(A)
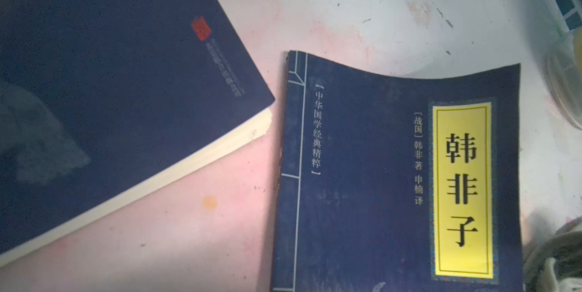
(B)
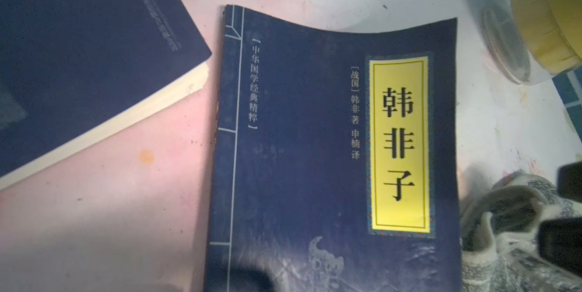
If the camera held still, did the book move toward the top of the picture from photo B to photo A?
No.

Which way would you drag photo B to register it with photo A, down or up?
Down.

